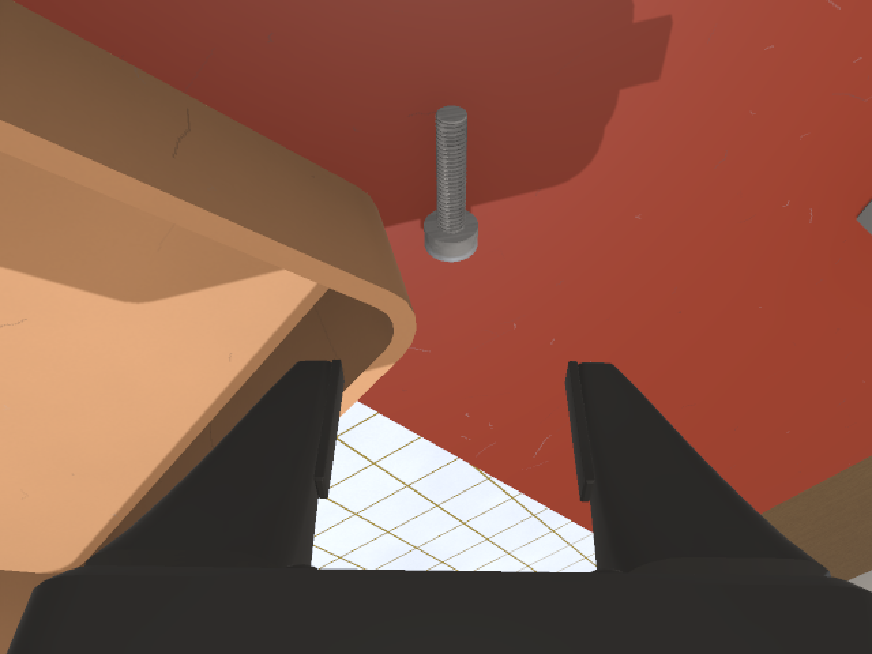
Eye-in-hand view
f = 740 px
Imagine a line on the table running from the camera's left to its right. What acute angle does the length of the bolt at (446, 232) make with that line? around 89°
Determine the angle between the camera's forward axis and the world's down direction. around 50°
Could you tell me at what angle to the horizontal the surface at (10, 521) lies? around 0°
